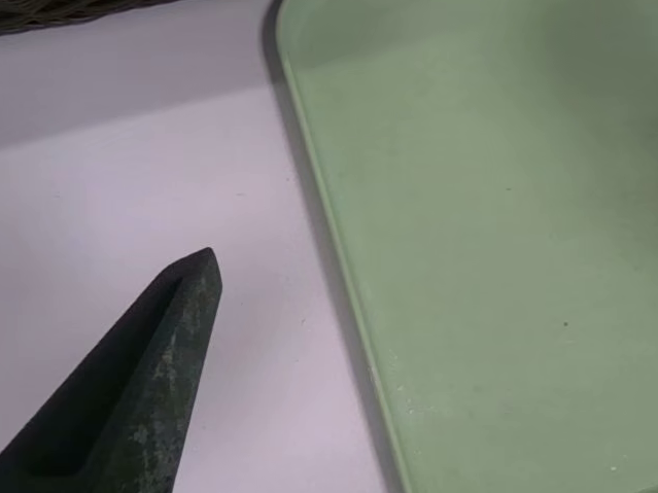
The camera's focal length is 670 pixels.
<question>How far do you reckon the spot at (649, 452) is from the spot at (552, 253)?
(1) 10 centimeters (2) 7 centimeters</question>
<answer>(1)</answer>
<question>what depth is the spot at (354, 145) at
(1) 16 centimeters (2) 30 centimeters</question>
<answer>(2)</answer>
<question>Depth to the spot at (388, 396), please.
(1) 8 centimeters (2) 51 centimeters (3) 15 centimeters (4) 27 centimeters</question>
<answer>(4)</answer>
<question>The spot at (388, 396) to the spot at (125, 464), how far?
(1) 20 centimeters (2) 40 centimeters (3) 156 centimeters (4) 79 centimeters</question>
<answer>(1)</answer>
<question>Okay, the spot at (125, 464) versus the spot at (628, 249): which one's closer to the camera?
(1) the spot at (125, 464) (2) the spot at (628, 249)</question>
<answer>(1)</answer>
